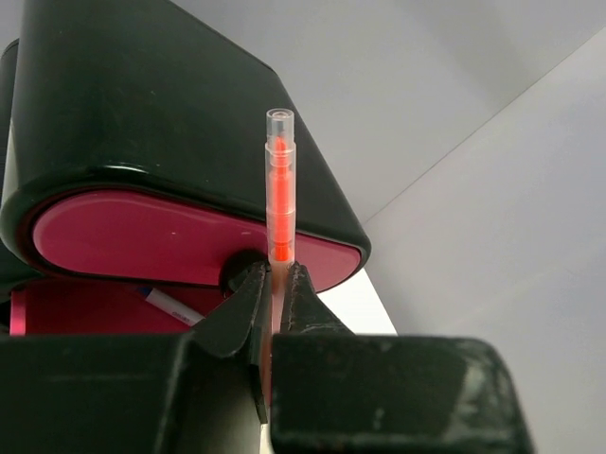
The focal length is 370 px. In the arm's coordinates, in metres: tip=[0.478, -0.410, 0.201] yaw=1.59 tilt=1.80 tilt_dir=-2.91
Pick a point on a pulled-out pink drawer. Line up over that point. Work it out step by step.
Pulled-out pink drawer: at (86, 307)
Spot straight below the gripper: (282, 272)
Offset right in the picture ~ -0.051 m
Offset up in the picture ~ 0.009 m, after correcting for the viewing angle (in raw pixels, the point is below the landing spot)
Picture right, in the arm's axes = (cos(yaw), sin(yaw)) = (cos(1.59), sin(1.59)) = (-0.019, 1.000)
Picture up, in the arm's axes = (-sin(yaw), cos(yaw)) = (-1.000, -0.019)
Move = offset right * picture right + offset up * picture up = -0.051 * (-0.019, 1.000) + 0.009 * (-1.000, -0.019) = (-0.008, -0.051) m
New position = tip + move = (0.478, -0.410) + (-0.008, -0.051) = (0.470, -0.461) m
Distance to move = sqrt((-0.008)**2 + (-0.051)**2) = 0.052 m
Lined up already (within 0.02 m)? 0.052 >= 0.02, so no
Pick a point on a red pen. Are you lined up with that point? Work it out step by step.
Red pen: at (279, 189)
Spot straight below the gripper: (282, 272)
Offset right in the picture ~ -0.027 m
Offset up in the picture ~ -0.007 m, after correcting for the viewing angle (in raw pixels, the point is above the landing spot)
Picture right, in the arm's axes = (cos(yaw), sin(yaw)) = (cos(1.59), sin(1.59)) = (-0.019, 1.000)
Picture up, in the arm's axes = (-sin(yaw), cos(yaw)) = (-1.000, -0.019)
Move = offset right * picture right + offset up * picture up = -0.027 * (-0.019, 1.000) + (-0.007) * (-1.000, -0.019) = (0.008, -0.027) m
New position = tip + move = (0.478, -0.410) + (0.008, -0.027) = (0.486, -0.437) m
Distance to move = sqrt(0.008**2 + (-0.027)**2) = 0.028 m
Lined up (within 0.02 m)? 0.028 >= 0.02, so no
